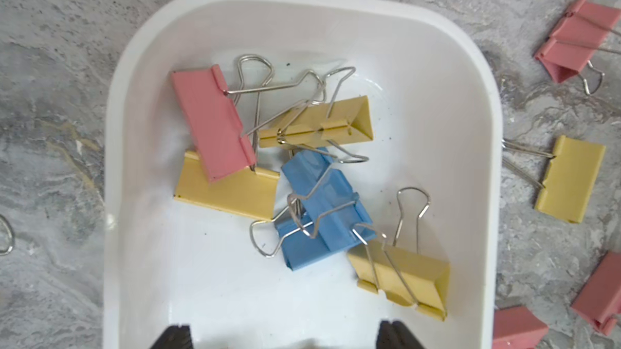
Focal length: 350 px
Q: Does the pink clip located at (226,152) stretch wider than 1 centimetre?
A: yep
Q: Could you work out the distance between the blue clip located at (311,165) and the pink clip located at (226,152) (cm)? Roughly is fine. Tell me briefly.
A: Straight line: 5 centimetres.
